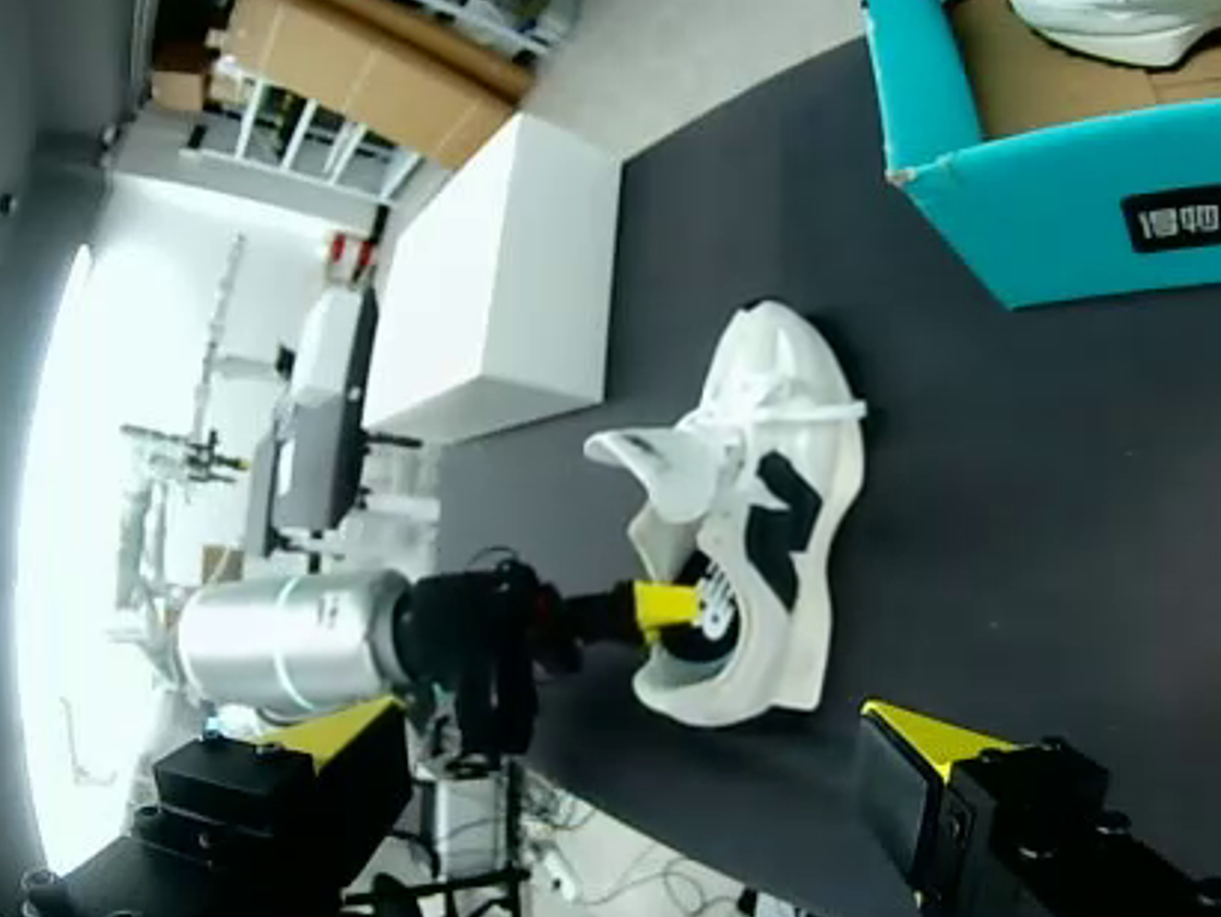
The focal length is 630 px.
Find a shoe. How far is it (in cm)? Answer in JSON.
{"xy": [754, 480], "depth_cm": 37.4}
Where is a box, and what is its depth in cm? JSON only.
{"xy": [290, 34], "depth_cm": 226.7}
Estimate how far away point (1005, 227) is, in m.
0.242
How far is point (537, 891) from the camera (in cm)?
187.2
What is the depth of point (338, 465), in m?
1.573
